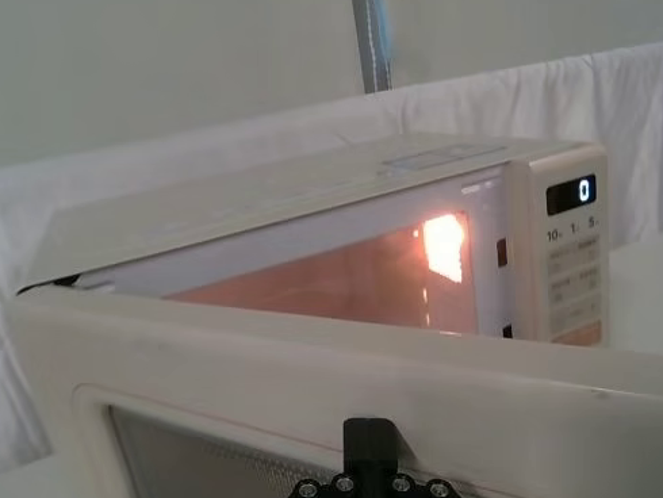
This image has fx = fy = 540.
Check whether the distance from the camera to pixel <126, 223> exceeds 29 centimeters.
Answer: Yes
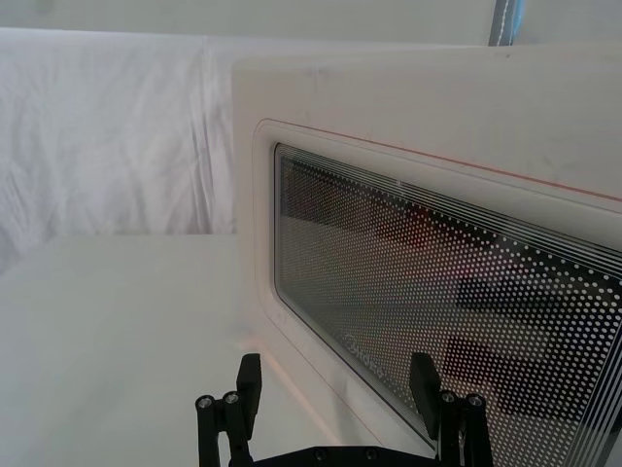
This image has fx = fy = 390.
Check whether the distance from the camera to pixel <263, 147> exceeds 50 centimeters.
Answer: No
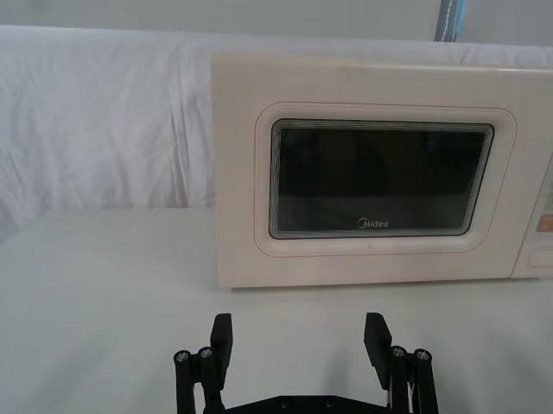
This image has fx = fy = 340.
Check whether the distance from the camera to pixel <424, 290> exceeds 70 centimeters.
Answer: No
